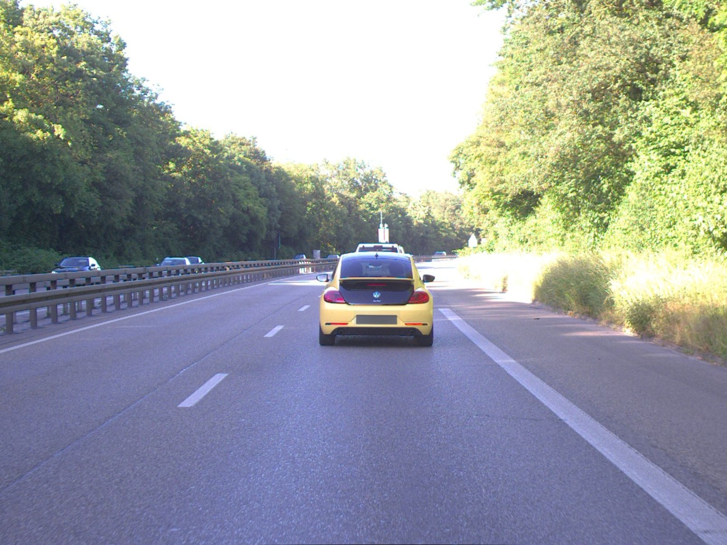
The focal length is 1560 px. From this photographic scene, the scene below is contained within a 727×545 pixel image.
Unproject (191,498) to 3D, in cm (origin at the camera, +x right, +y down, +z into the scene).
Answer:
(-105, 137, 952)

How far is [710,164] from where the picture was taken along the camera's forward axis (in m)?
38.2

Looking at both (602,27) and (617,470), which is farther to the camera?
(602,27)

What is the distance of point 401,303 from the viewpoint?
2271 cm

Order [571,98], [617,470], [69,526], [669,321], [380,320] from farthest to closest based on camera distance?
[571,98] → [669,321] → [380,320] → [617,470] → [69,526]

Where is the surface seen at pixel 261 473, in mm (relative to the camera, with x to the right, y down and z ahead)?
(-709, 1381, 10790)

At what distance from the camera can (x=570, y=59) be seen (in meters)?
60.4

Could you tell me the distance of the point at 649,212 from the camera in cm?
4866

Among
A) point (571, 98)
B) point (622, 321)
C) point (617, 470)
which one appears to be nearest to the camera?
point (617, 470)

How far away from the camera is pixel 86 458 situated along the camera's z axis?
11.3 m

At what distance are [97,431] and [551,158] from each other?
4199cm

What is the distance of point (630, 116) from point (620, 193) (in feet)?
18.5

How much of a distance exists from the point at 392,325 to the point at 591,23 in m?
36.8

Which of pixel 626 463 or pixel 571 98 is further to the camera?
pixel 571 98

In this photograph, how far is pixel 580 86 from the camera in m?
51.1

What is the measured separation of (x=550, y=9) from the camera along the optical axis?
5829 cm

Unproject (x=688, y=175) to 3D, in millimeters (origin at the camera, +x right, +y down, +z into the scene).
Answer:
(8954, -2650, 42816)

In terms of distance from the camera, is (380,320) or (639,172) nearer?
(380,320)

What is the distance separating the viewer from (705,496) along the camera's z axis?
977 cm

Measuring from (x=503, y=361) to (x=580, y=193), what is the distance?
45939 mm

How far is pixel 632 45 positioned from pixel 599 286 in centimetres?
1842

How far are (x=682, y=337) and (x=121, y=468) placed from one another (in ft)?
52.7

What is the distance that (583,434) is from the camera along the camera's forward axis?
12821 millimetres
